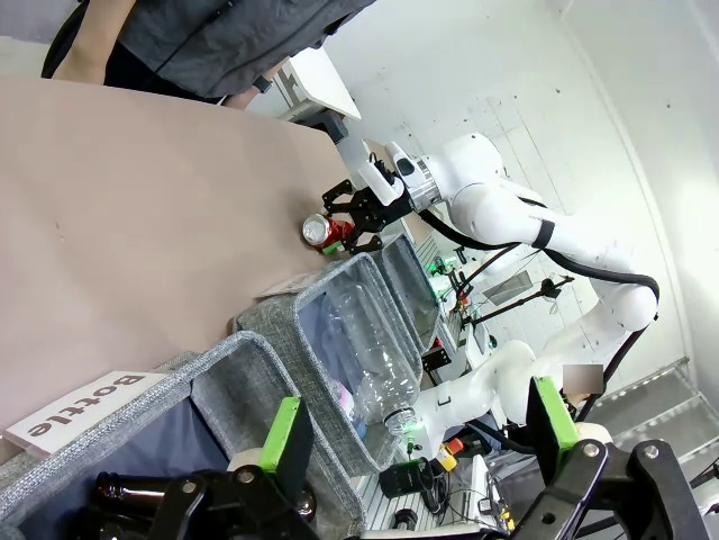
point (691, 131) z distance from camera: 1.810 meters
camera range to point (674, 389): 2.581 meters
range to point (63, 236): 0.267 meters
